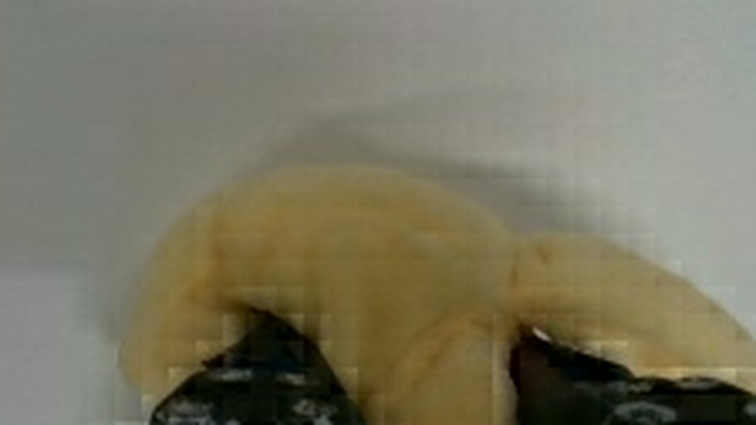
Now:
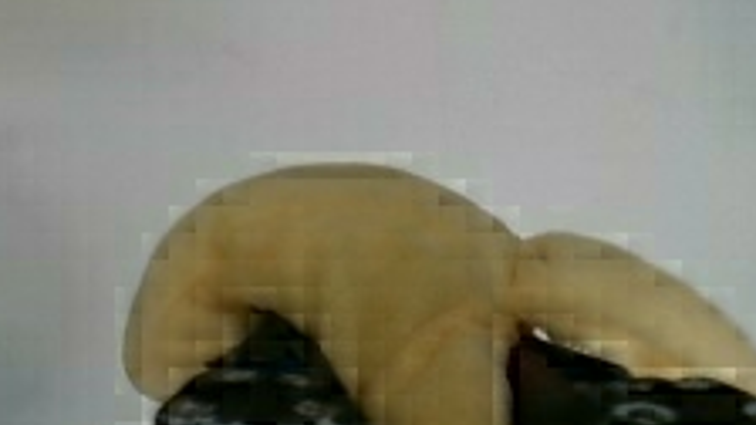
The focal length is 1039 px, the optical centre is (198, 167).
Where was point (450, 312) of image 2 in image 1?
moved
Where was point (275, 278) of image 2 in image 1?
moved
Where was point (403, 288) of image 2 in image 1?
moved
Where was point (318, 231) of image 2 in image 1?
moved
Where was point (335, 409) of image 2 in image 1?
on the gripper
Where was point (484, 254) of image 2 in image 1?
moved
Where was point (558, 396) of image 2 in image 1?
on the gripper
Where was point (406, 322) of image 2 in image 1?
moved
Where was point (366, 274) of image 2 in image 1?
moved
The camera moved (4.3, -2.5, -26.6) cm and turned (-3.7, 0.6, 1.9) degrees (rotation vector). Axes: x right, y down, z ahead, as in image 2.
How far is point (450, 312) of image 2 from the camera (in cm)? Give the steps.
In image 1: it moved, so can't triangulate
Estimated depth ≈ 15.5 cm
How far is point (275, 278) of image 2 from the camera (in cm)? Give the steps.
In image 1: it moved, so can't triangulate
Estimated depth ≈ 16.5 cm
